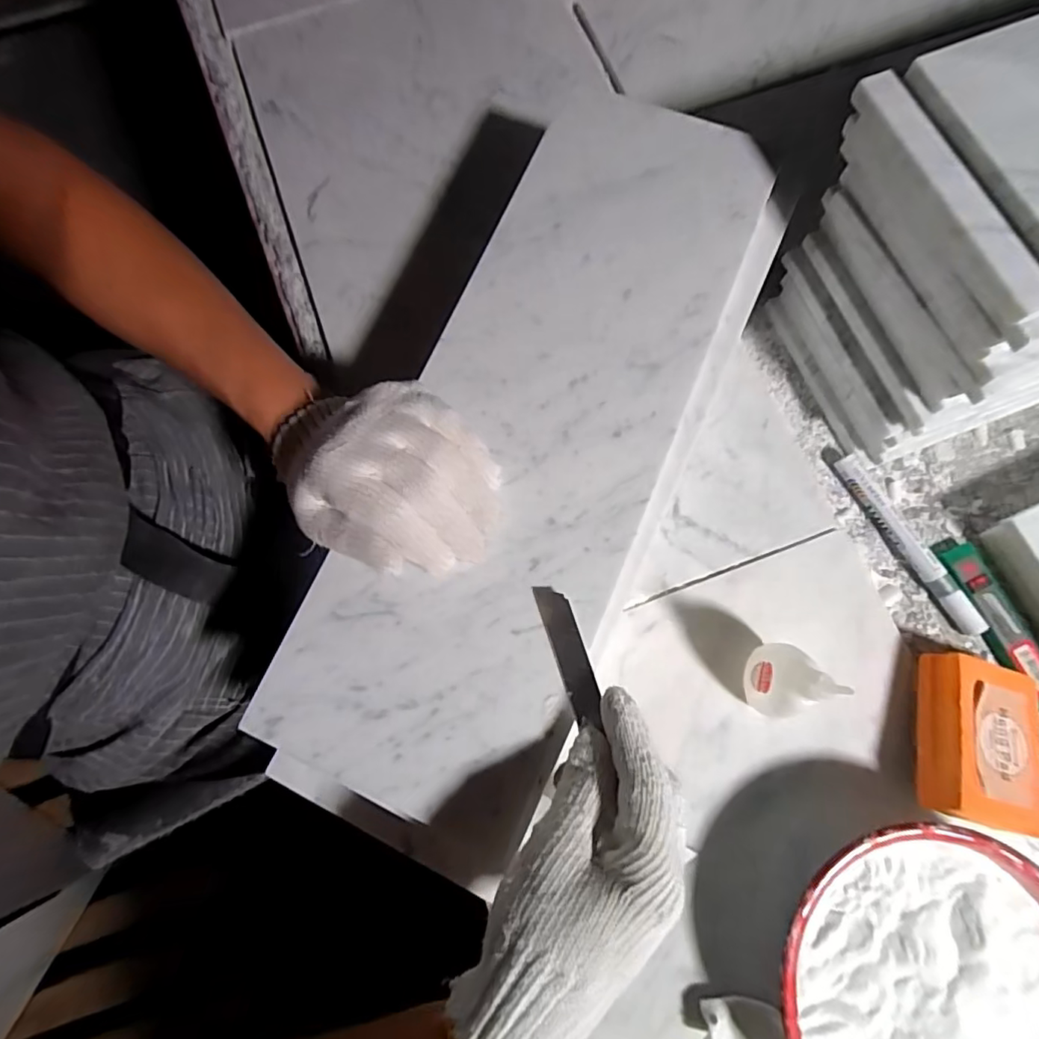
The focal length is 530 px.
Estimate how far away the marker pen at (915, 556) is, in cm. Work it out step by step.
Opposite edges: (826, 447), (982, 638)
Actual size across the view ~ 17.6 cm
Apparent size = sqrt((982 - 826)**2 + (638 - 447)**2) = 247 px
Depth = focal length * actual size / apparent size = 530 * 17.6 / 247 = 37.8 cm
